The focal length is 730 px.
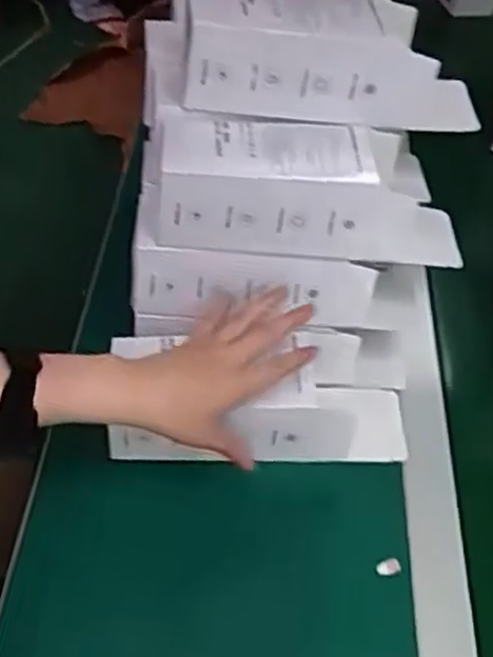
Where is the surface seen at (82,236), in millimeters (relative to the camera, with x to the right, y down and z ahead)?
(-437, -247, 1963)

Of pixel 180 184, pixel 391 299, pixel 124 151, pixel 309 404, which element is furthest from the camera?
pixel 124 151

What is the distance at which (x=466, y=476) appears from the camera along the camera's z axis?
91.8 centimetres

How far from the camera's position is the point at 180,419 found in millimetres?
520

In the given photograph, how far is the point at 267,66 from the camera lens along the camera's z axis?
1.753 feet

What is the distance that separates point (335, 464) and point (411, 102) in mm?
304

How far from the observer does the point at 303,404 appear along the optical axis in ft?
1.876

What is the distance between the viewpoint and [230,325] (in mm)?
547

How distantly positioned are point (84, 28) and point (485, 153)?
1.756 m

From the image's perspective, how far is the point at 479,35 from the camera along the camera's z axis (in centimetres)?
117.6

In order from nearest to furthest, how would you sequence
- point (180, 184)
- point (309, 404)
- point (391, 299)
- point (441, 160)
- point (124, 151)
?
point (180, 184)
point (309, 404)
point (391, 299)
point (441, 160)
point (124, 151)

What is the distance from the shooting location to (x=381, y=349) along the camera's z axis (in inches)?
26.06

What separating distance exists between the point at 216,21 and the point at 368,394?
34.2 centimetres

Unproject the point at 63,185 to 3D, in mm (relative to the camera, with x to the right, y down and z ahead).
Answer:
(-499, -390, 2000)

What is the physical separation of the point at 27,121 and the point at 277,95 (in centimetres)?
166.1

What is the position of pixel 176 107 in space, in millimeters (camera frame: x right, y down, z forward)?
(-55, -172, 562)

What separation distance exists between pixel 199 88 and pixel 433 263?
0.230m

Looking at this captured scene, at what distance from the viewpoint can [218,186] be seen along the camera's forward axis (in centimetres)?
52.4

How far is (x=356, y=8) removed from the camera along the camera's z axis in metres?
0.569

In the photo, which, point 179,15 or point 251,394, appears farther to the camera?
point 179,15

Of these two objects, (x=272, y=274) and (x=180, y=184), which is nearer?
(x=180, y=184)

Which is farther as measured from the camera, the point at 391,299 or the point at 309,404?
the point at 391,299

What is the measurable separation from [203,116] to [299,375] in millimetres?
214
